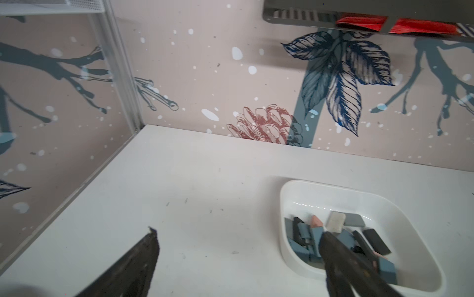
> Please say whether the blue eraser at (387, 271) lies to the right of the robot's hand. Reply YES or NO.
YES
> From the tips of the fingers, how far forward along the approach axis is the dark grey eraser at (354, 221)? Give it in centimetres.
Roughly 19.0 cm
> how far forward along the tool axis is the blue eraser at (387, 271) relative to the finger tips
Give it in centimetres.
Roughly 10.1 cm
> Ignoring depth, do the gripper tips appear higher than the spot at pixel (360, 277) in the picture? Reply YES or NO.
YES
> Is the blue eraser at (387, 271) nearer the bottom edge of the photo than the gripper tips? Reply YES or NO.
YES
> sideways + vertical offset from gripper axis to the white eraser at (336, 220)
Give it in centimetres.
21.4 cm right, 20.5 cm down
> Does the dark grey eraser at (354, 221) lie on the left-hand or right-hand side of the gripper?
Right
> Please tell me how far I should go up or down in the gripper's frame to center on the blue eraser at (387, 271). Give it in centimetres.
22.4 cm down
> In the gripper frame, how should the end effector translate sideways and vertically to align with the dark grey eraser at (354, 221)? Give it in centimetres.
25.8 cm right, 21.3 cm down
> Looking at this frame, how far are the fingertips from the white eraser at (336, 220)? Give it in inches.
Roughly 13.8 in
